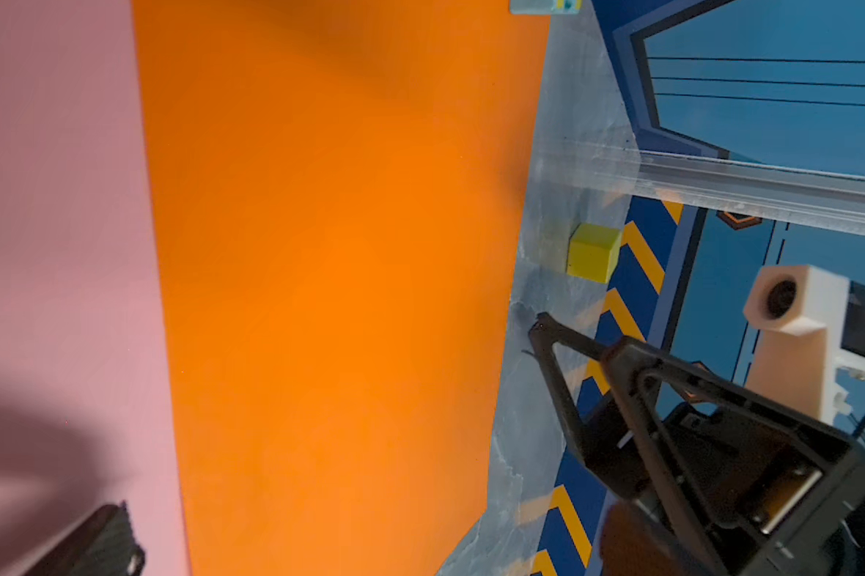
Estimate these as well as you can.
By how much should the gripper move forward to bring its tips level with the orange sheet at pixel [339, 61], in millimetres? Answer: 73
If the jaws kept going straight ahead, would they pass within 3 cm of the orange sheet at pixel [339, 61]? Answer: Nope
